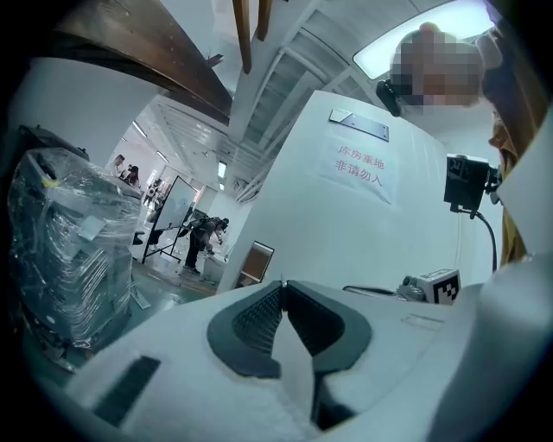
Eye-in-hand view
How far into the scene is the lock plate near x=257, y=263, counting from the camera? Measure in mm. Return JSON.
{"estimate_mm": 386}

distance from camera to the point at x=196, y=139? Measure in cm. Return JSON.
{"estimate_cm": 227.7}

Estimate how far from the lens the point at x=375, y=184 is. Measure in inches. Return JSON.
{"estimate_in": 15.1}

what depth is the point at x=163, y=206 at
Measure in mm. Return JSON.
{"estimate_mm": 1504}

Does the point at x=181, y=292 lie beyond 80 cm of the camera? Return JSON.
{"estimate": true}

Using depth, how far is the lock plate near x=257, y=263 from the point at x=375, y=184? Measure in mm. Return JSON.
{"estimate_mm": 479}

